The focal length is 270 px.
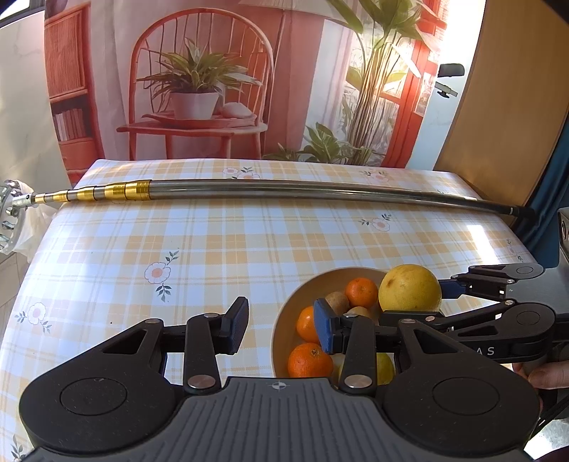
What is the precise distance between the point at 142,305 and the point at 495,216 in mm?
686

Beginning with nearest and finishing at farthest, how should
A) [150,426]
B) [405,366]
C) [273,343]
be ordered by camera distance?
1. [150,426]
2. [405,366]
3. [273,343]

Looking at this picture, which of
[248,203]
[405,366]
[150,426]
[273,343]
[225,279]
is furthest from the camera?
[248,203]

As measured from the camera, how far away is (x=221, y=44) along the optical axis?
1.724ft

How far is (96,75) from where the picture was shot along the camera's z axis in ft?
1.653

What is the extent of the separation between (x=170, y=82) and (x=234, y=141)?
0.259m

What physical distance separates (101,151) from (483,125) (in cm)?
112.0

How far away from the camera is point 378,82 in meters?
0.618

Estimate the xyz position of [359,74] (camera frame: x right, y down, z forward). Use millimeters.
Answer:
(220, -452, 604)

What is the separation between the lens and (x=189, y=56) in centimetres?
53.5

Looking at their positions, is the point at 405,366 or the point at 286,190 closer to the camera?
the point at 405,366

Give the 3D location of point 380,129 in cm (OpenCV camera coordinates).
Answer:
(30.7, -33.3, 72.0)

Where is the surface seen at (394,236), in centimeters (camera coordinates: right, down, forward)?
(16.7, -0.4, 36.3)

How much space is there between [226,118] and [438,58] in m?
0.664

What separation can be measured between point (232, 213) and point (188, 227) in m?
0.064

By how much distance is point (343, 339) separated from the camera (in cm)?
9.3

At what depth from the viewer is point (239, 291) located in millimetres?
267

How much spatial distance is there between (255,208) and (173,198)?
4.73 inches

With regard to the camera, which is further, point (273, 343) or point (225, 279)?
point (225, 279)

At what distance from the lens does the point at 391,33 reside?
1.678 feet

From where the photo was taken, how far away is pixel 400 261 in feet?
1.072

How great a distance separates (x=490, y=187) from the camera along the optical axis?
1.820ft

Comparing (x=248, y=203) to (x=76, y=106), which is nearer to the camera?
(x=248, y=203)
